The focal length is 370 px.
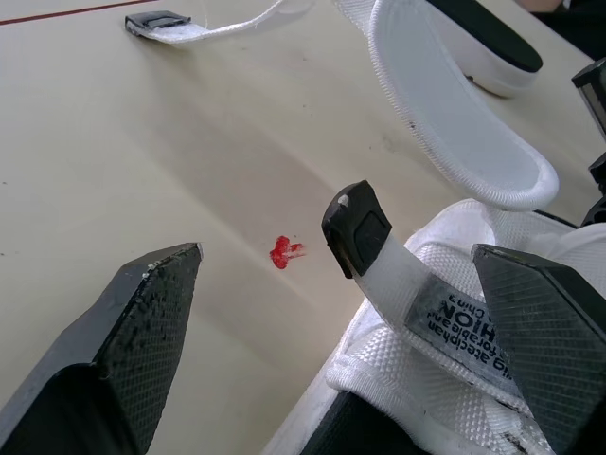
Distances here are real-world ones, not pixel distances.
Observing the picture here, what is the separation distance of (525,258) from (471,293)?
2.3 cm

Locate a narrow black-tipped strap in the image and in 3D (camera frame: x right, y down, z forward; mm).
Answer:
[417,295], at (28, 17, 94)

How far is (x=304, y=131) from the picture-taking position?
18.0 centimetres

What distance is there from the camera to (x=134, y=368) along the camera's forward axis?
0.208ft

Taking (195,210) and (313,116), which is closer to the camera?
(195,210)

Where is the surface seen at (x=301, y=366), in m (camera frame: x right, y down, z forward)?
(-0.001, 0.043, 0.114)

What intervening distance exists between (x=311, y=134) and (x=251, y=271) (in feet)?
0.28

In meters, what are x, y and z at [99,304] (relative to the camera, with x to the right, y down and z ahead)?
(-0.036, 0.014, 0.065)

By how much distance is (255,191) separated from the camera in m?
0.15

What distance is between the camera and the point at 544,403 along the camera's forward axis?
0.227ft

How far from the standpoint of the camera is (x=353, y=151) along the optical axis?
0.19 meters

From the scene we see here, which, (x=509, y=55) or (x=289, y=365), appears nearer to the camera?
(x=289, y=365)

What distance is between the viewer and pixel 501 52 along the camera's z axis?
28.4 cm

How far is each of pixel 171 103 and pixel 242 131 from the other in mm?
31

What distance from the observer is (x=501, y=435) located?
8.9 cm

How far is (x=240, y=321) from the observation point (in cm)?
11.5

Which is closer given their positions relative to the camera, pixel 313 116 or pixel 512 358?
pixel 512 358

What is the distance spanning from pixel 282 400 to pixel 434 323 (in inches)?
1.87
